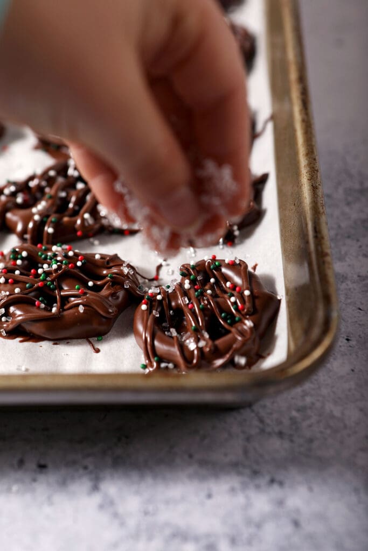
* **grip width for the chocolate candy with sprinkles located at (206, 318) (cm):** 5.0
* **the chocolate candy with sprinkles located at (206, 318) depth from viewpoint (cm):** 28.4
